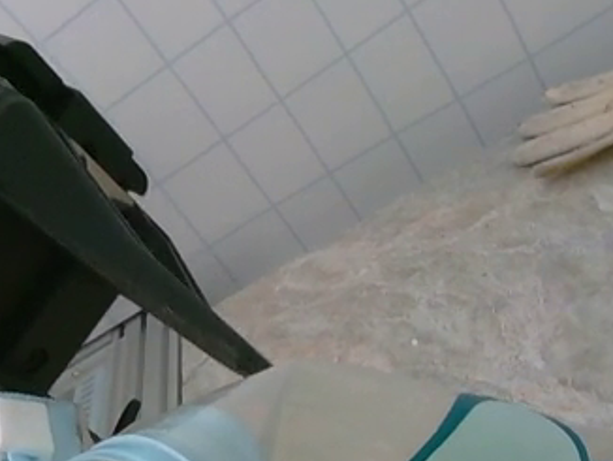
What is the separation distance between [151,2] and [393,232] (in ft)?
0.933

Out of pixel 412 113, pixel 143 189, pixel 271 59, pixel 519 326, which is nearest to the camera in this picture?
pixel 143 189

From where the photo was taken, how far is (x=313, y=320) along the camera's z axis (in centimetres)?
61.5

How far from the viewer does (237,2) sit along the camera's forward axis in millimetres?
630

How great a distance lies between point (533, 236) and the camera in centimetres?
55.3

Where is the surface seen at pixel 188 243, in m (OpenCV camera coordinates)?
(-0.120, 0.013, 0.740)

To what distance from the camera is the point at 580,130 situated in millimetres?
606

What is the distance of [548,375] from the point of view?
0.457 m

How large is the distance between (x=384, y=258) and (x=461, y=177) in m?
0.100

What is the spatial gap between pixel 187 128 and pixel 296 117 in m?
0.102

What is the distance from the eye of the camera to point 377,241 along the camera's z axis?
65.1 cm

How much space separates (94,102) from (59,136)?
526 millimetres

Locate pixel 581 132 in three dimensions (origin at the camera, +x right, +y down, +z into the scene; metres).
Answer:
(0.212, -0.076, 0.603)

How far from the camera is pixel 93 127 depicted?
0.202 meters

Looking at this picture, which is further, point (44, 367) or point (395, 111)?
point (395, 111)

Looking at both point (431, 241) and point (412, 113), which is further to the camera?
point (412, 113)

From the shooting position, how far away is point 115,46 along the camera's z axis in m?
0.630

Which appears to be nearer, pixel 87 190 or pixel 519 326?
pixel 87 190

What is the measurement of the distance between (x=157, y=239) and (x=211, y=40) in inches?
19.04

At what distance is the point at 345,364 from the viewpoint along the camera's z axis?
1.824ft

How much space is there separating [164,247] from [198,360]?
0.485 m

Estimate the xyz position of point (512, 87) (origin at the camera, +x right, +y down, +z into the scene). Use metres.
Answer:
(0.188, -0.132, 0.710)

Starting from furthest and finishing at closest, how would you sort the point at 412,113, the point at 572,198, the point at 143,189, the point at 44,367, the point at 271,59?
the point at 412,113 → the point at 271,59 → the point at 572,198 → the point at 143,189 → the point at 44,367
